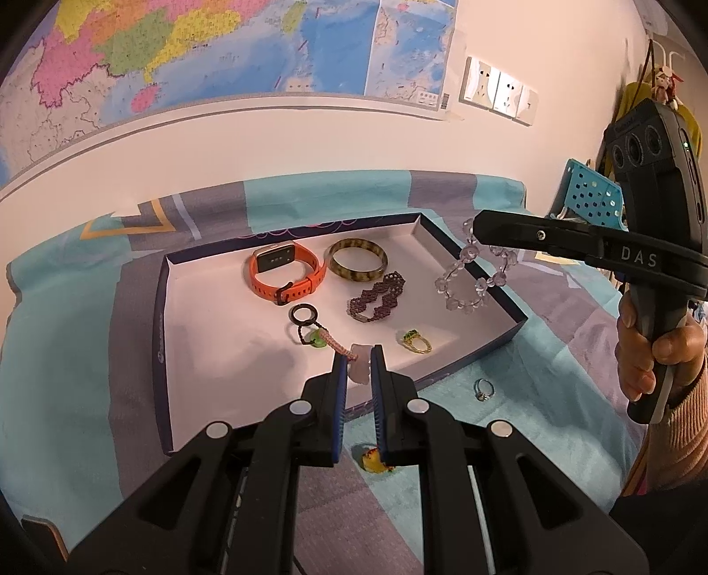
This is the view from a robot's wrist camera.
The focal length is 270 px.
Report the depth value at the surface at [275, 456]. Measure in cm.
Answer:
5.7 cm.
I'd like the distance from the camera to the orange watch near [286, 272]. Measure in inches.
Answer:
10.2 in.
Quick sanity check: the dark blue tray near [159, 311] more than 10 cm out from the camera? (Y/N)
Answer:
Y.
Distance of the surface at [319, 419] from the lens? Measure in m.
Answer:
0.075 m.
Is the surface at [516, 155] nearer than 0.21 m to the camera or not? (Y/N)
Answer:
N.
